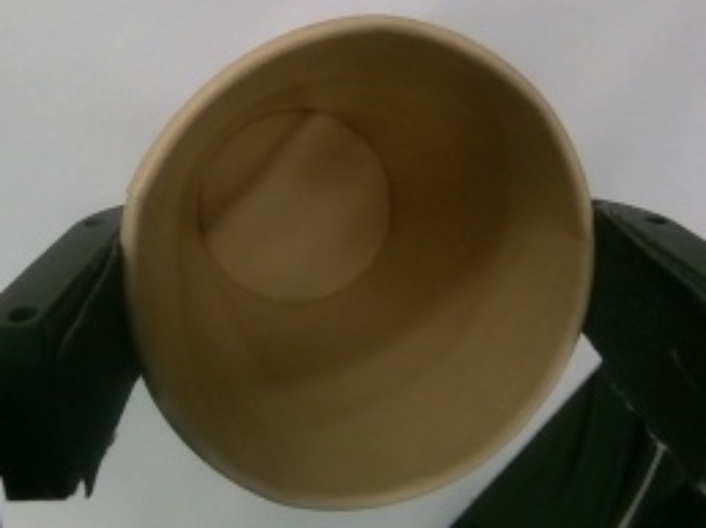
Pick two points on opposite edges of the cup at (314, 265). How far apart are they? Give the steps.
True span ≈ 6.5 cm
Opposite edges: (126, 281), (593, 242)
Span in pixels = √((593 − 126)² + (281 − 242)²) = 469 px
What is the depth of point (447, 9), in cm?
24.4
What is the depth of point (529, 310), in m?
0.092
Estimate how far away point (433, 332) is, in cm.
10.8
